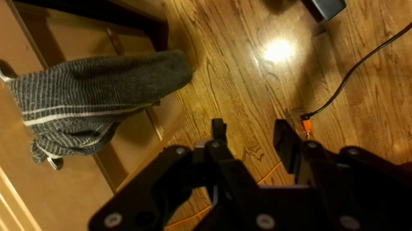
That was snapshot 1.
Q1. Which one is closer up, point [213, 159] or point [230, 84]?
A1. point [213, 159]

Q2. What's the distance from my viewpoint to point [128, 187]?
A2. roughly 9.4 cm

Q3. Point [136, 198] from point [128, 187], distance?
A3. roughly 0.8 cm

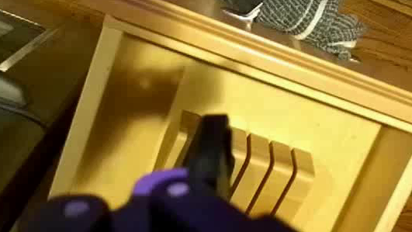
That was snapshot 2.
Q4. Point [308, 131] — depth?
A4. roughly 54.8 cm

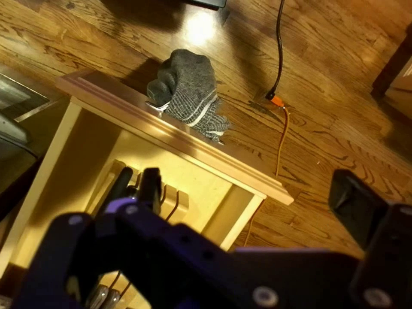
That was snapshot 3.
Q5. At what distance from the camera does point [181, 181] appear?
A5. roughly 51.0 cm

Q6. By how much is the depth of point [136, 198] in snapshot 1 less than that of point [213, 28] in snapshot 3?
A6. 107.4 cm

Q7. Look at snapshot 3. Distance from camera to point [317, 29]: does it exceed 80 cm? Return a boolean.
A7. true

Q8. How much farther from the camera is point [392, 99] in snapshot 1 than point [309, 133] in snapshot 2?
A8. 40.4 cm

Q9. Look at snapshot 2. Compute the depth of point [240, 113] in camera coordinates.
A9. roughly 54.2 cm

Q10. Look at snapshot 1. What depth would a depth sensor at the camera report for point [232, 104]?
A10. roughly 103.9 cm

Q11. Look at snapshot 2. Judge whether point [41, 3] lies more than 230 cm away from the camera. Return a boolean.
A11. false

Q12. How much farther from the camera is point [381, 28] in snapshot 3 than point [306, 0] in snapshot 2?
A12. 78.5 cm

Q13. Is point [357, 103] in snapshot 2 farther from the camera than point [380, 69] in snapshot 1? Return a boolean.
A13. false

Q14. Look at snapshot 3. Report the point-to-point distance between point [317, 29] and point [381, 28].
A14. roughly 24.8 cm

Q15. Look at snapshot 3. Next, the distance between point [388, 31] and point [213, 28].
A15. roughly 67.7 cm

